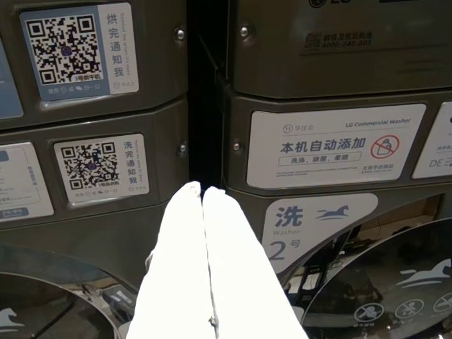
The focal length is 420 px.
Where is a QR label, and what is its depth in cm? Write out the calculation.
Location: (101, 163)
Edges: (61, 173), (145, 163)
Size in pixels = √((145 - 61)² + (173 - 163)²) = 85 px
Real size ≈ 10.0 cm
Depth = focal length × real size / size in pixels = 420 × 10.0 / 85 = 49.4 cm
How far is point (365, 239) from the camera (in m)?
0.632
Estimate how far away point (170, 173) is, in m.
0.533
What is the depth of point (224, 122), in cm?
51.6
